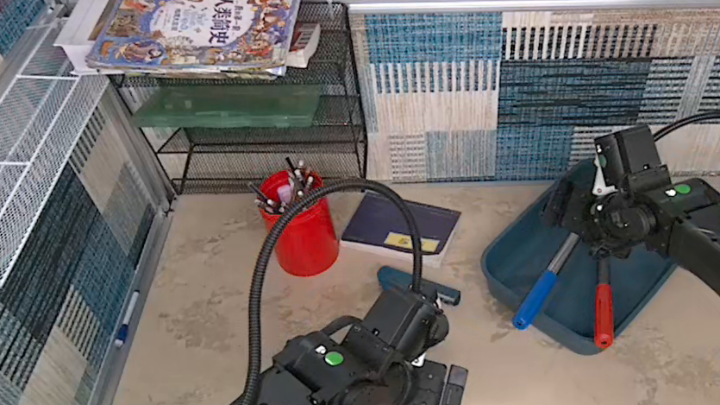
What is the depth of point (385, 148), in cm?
121.3
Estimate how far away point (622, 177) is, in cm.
71.9
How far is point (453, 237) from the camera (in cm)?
114.6
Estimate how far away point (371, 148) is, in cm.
120.3
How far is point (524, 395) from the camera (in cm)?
93.4
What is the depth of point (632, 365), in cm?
100.0
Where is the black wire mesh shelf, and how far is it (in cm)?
(338, 133), 117.0 cm
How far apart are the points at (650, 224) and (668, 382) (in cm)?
39.8
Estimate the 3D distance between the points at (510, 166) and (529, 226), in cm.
19.7
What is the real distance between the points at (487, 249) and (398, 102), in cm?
30.8
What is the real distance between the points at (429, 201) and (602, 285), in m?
0.37
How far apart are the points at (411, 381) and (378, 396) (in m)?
0.11
